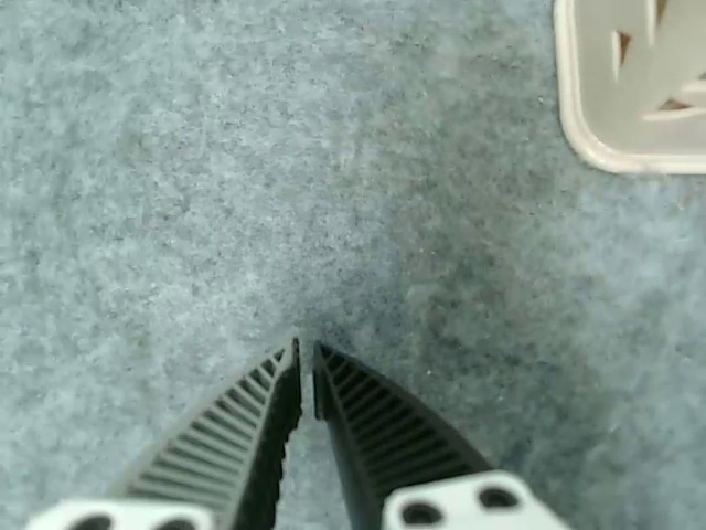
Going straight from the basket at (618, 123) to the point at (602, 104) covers 0.006m.
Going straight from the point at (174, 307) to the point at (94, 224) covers 0.031m.
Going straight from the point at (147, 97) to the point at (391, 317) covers 0.088m.
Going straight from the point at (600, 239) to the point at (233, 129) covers 0.101m.
